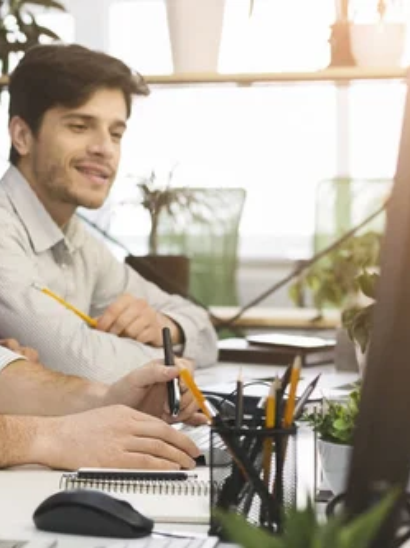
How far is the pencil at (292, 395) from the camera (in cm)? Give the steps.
Opposite edges: (298, 355), (286, 427)
Actual span parallel to the image plane ≈ 7.1 cm
Span in pixels = √((298 − 286)² + (427 − 355)²) = 73 px
Focal length ≈ 1300 px
Depth = focal length × actual span ÷ span in pixels = 1300 × 7.1 ÷ 73 = 126.4 cm
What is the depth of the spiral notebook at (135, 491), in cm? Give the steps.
Opposite edges: (60, 487), (210, 491)
Actual span parallel to the image plane ≈ 16.9 cm
Span in pixels = √((210 − 60)² + (491 − 487)²) = 150 px
Depth = focal length × actual span ÷ span in pixels = 1300 × 16.9 ÷ 150 = 146.5 cm
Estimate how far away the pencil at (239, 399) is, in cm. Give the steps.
Opposite edges: (240, 370), (239, 428)
Actual span parallel to the image plane ≈ 5.6 cm
Span in pixels = √((240 − 239)² + (428 − 370)²) = 58 px
Depth = focal length × actual span ÷ span in pixels = 1300 × 5.6 ÷ 58 = 125.5 cm
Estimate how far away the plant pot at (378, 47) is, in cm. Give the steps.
Opposite edges: (350, 43), (405, 43)
Actual span parallel to the image plane ≈ 11.7 cm
Span in pixels = 405 − 350 = 55 px
Depth = focal length × actual span ÷ span in pixels = 1300 × 11.7 ÷ 55 = 276.5 cm
